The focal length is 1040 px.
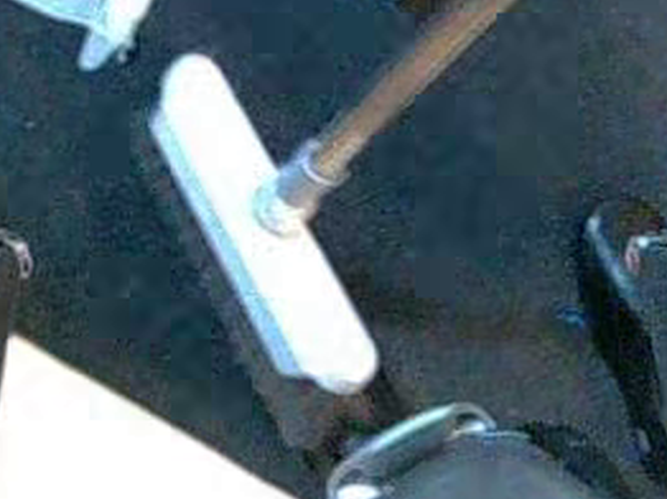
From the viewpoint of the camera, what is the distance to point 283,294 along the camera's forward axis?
0.589 meters

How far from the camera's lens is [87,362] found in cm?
63.9

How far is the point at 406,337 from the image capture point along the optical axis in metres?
0.670

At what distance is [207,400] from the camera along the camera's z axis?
25.68 inches

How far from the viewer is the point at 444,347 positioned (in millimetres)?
675

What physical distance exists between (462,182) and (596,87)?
0.112 metres

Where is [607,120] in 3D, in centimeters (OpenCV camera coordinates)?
(17.9, -8.6, 68.9)

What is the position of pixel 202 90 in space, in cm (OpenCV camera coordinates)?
(-7.8, -9.4, 60.1)

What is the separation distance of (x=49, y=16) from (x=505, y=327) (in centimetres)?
35.1

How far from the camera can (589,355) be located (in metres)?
0.691

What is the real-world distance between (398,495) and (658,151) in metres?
0.451

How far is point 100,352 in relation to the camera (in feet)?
2.099

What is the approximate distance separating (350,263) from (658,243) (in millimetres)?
549

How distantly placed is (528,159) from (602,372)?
0.480 ft

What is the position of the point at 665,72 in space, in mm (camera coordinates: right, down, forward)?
(220, -119, 696)

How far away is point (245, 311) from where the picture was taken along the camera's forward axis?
625 millimetres

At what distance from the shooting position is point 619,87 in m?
0.690

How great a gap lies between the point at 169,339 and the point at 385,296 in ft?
0.456
